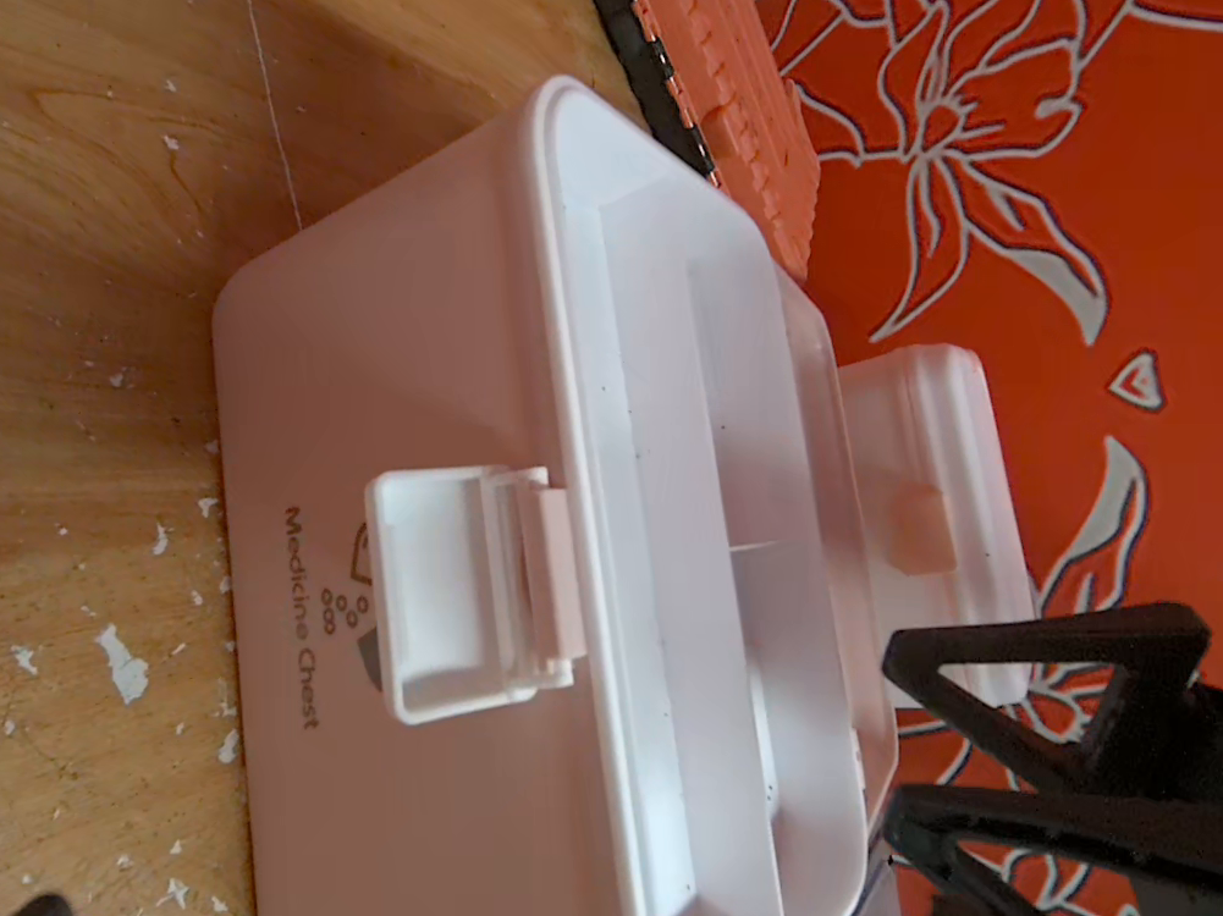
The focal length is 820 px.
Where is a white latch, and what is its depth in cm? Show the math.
Position in the image: (473, 531)
Edges: (378, 600), (578, 580)
Size in the image = √((578 - 378)² + (600 - 580)²) = 201 px
Actual size ≈ 3.9 cm
Distance from the camera = focal length · actual size / size in the image = 820 · 3.9 / 201 = 15.9 cm
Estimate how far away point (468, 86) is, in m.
0.396
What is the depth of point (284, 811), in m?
0.224
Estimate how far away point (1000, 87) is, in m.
0.692
